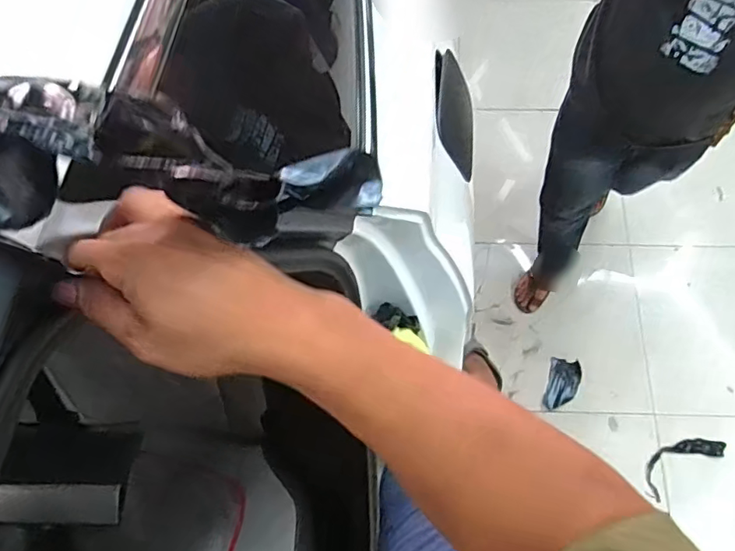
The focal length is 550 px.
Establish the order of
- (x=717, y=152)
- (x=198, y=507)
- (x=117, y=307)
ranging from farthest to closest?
(x=717, y=152)
(x=198, y=507)
(x=117, y=307)

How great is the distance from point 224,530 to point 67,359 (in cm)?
42.9

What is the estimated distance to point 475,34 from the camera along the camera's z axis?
2.22m

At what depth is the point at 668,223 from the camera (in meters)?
2.13

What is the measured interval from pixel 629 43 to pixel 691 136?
270 mm

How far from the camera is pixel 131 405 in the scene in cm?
108.6

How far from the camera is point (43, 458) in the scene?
1134 mm

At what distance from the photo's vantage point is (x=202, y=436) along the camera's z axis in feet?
3.56

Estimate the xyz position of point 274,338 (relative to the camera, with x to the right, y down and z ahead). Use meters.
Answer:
(-0.046, 0.032, 0.281)

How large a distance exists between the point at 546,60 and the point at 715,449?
1510 mm

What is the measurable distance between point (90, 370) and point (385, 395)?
950 mm

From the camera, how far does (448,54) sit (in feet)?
2.98

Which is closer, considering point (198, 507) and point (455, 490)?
point (455, 490)

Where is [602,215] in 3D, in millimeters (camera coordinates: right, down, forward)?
(909, -230, 2086)

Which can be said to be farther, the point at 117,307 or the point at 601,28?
the point at 601,28

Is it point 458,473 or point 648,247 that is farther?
point 648,247

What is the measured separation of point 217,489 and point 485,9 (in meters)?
1.95

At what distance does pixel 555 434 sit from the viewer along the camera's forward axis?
11.32 inches

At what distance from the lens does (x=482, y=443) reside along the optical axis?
28.6 cm

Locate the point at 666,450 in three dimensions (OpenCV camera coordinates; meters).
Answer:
(0.959, 0.562, 1.713)

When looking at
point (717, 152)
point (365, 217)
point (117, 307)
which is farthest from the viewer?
point (717, 152)

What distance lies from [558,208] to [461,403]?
1303mm

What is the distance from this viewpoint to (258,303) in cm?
28.2
